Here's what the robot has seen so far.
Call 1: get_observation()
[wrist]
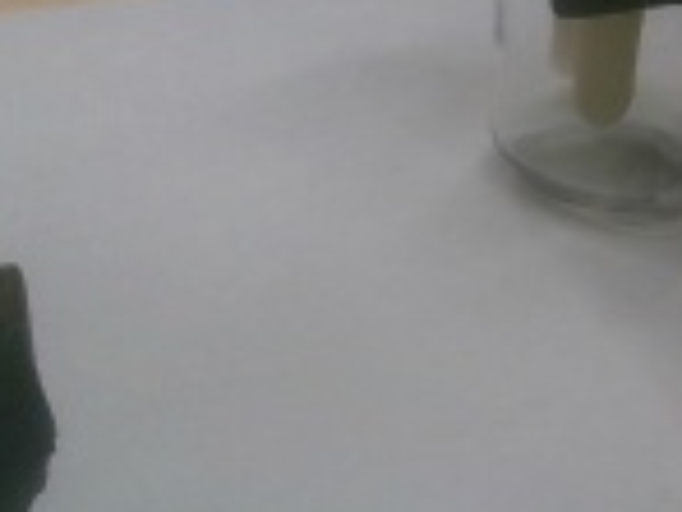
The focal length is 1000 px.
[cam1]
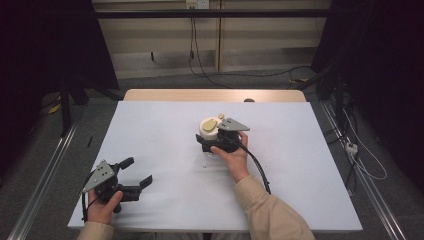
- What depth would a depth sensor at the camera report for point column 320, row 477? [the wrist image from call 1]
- 20.8 cm
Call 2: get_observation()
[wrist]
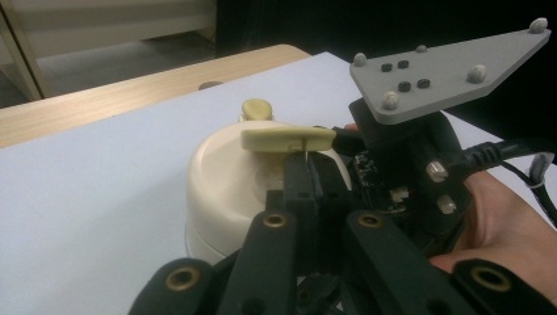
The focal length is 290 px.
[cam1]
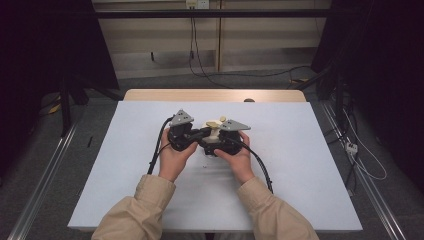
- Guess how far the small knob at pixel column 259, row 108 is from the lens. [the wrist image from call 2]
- 16.8 cm
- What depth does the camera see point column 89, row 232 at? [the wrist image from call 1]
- 28.2 cm
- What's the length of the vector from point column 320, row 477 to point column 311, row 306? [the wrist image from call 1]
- 6.1 cm
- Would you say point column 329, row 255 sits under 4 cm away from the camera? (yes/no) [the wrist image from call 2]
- no
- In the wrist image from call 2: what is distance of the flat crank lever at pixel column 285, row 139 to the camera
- 10.0 cm
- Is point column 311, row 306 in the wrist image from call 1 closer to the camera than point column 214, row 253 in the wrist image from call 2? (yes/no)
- no
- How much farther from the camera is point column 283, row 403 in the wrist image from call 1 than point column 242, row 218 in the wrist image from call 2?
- 13.5 cm
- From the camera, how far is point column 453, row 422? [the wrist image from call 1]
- 22.5 cm
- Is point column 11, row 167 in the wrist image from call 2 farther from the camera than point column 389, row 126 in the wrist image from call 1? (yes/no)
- no
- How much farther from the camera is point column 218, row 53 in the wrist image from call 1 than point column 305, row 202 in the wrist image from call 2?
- 32.4 cm
